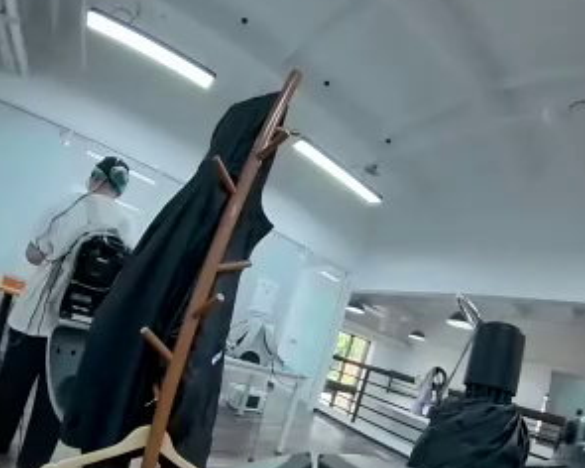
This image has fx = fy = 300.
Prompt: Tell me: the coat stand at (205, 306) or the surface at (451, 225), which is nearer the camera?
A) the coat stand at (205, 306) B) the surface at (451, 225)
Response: A

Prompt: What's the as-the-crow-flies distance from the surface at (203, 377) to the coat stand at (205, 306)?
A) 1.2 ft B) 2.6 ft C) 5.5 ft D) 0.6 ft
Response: D

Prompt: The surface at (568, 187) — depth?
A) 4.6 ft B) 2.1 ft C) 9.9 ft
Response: C

